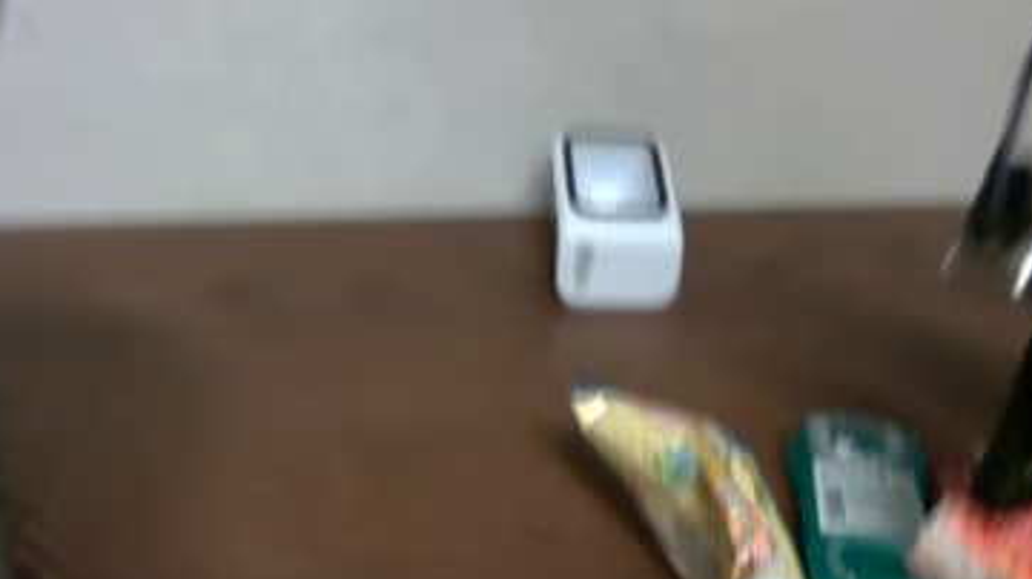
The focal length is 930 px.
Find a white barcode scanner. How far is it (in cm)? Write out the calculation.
Pixel: (612, 184)
Edges: (617, 133), (617, 308)
Apparent size = 308 - 133 = 175 px
Physical size: about 13.4 cm
Distance = focal length * physical size / apparent size = 930 * 13.4 / 175 = 71.2 cm
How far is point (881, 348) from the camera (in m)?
0.67
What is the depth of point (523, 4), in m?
0.68
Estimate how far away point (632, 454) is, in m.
0.44
